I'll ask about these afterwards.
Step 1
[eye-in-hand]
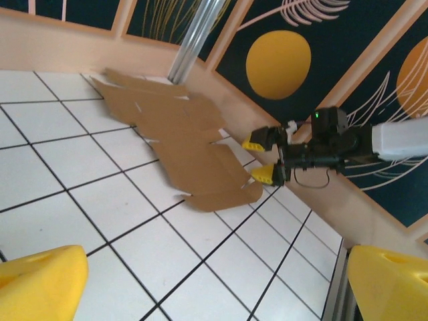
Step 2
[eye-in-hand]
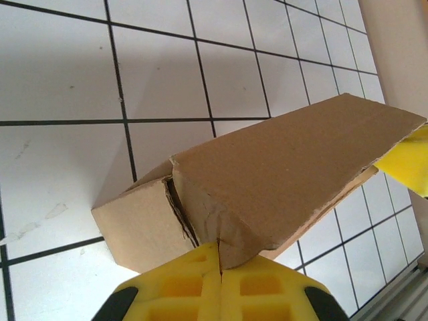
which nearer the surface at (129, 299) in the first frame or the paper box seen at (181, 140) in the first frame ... surface at (129, 299) in the first frame
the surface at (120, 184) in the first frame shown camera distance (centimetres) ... 43
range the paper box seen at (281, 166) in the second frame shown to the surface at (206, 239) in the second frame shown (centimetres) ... 4
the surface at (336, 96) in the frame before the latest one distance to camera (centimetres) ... 65
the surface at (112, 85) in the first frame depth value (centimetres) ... 64
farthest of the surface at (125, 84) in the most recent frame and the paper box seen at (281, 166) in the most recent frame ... surface at (125, 84) in the most recent frame
